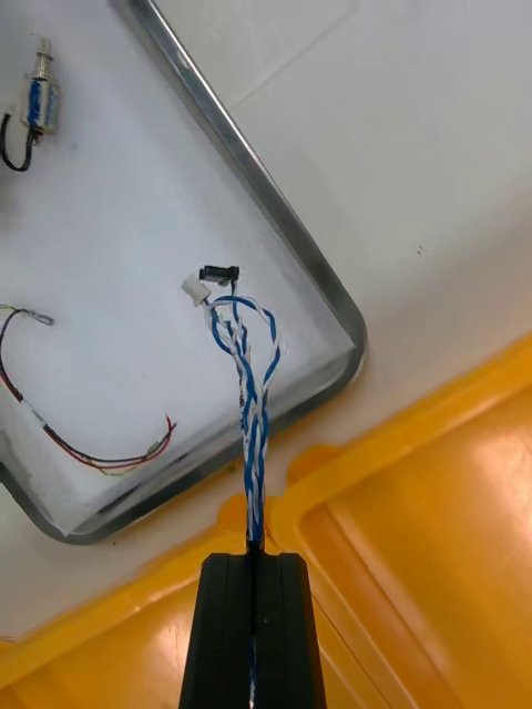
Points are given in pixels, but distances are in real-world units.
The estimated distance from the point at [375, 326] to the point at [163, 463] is seventeen centimetres.
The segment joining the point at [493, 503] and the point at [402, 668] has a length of twelve centimetres.
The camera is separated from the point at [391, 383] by twenty-eight centimetres.
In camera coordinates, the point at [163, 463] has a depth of thirty centimetres.
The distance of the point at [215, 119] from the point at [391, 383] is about twenty centimetres.
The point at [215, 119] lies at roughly twenty-six centimetres from the camera.
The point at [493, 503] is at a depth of twenty-nine centimetres.
